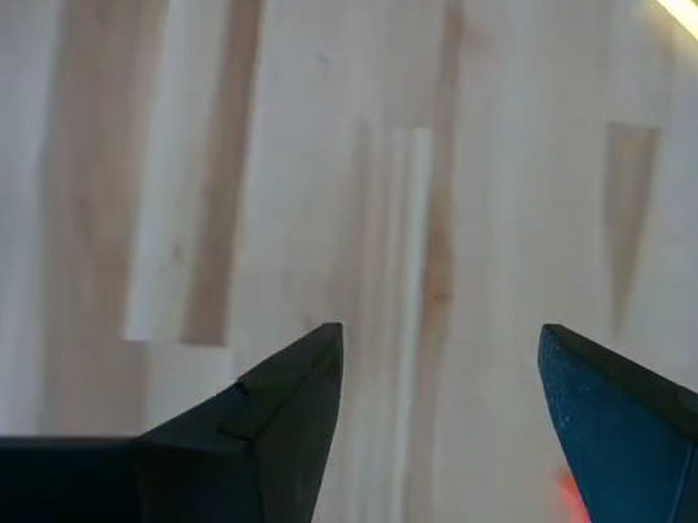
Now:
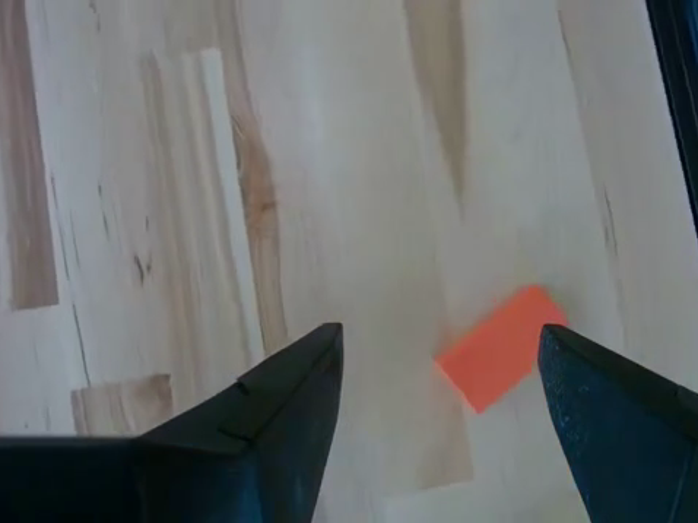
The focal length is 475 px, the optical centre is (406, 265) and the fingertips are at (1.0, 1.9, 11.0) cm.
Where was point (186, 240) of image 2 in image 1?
[358, 314]
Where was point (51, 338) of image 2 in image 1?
[211, 379]
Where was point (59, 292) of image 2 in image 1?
[228, 337]
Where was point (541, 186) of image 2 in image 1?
[688, 332]
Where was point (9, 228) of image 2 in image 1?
[194, 262]
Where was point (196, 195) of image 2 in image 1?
[377, 271]
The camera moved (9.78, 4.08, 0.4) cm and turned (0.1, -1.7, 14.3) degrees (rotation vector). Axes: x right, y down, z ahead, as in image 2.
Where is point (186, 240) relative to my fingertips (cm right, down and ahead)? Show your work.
In image 1: (358, 314)
Lens distortion: small
Corrected for the turn = (358, 314) rotated by (-0.1, 1.7, -14.3) degrees = (386, 323)
Disparity in x = 386 - 186 = 200 px
Pixels from centre = 386 - 406 = -20 px
Depth = (focal length × move right - pixels from centre × move ahead) / disparity = (475 × 9.78 - (-20) × 0.4) / 200 = (4645.5 - (-8)) / 200 = 4653.5 / 200 = 23.3 cm
Right of the camera = (x - centre x) × depth / focal length = (186 - 406) × 23.3 / 475 = -10.8 cm
Down from the camera = (y - centre y) × depth / focal length = (240 - 265) × 23.3 / 475 = -1.2 cm
Offset = (right, down, depth) - fingertips = (-10.8, -1.2, 23.3) - (1.0, 1.9, 11.0) = (-11.8, -3.1, 12.3) cm
Between the fingers? no
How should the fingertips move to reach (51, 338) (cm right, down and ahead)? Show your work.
In image 1: (211, 379)
Lens distortion: small
Corrected for the turn = (211, 379) rotated by (-0.1, 1.7, -14.3) degrees = (261, 421)
Disparity in x = 261 - 51 = 210 px
Pixels from centre = 261 - 406 = -145 px
Depth = (focal length × move right - pixels from centre × move ahead) / disparity = (475 × 9.78 - (-145) × 0.4) / 210 = (4645.5 - (-58)) / 210 = 4703.5 / 210 = 22.4 cm
Right of the camera ≈ -17.0 cm
Down from the camera ≈ 3.5 cm
Offset = (right, down, depth) - fingertips = (-17.0, 3.5, 22.4) - (1.0, 1.9, 11.0) = (-18.0, 1.6, 11.4) cm
Between the fingers? no
